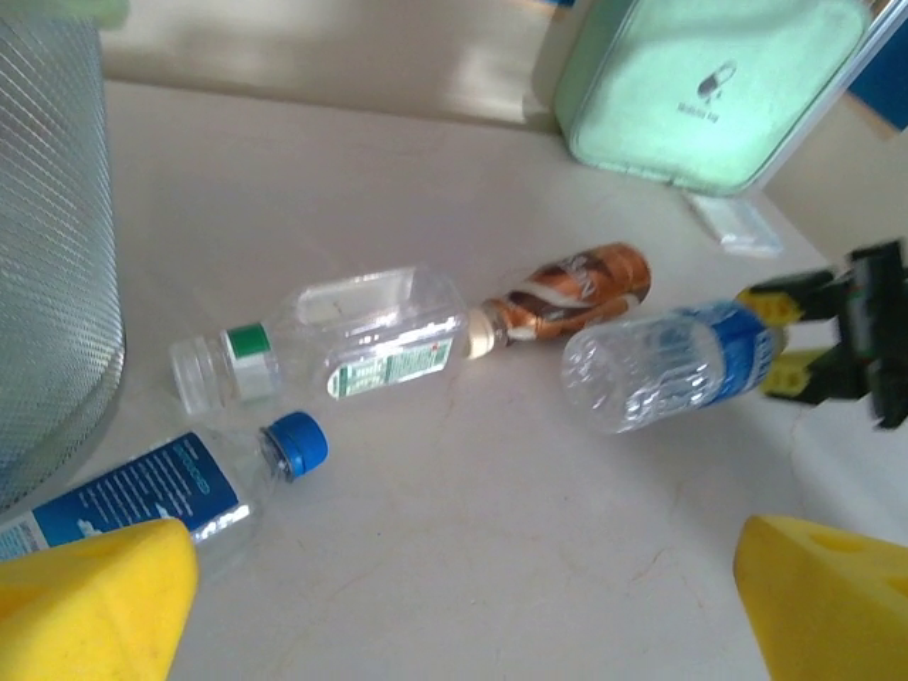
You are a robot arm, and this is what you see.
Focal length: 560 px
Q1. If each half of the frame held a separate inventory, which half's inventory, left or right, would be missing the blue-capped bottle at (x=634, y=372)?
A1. left

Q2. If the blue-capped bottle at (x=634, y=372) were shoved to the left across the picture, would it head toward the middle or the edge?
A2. the middle

